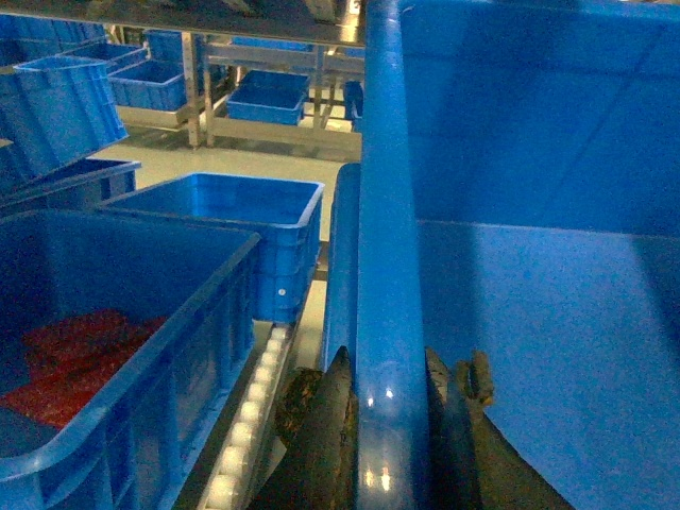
<question>Distance of the spot at pixel (x=301, y=243) relative to the box at (x=554, y=319)?</question>
<answer>Approx. 44.2 cm</answer>
<question>The spot at pixel (x=386, y=273) to the spot at pixel (x=539, y=429), how far?</question>
<answer>Approx. 20.2 cm</answer>
<question>Depth of the spot at pixel (x=48, y=413) minus depth of the spot at pixel (x=430, y=43)?</question>
<answer>Approx. 22.5 cm</answer>
<question>How far from the camera would you say the box at (x=554, y=319) is?</question>
<answer>Approx. 28.8 cm</answer>
<question>Tell me which of the spot at pixel (x=386, y=273) and the spot at pixel (x=477, y=46) is more distant from the lens.</question>
<answer>The spot at pixel (x=477, y=46)</answer>
<question>Which is at a greater distance from the camera, the spot at pixel (x=539, y=429) or the spot at pixel (x=301, y=243)?</question>
<answer>The spot at pixel (x=301, y=243)</answer>
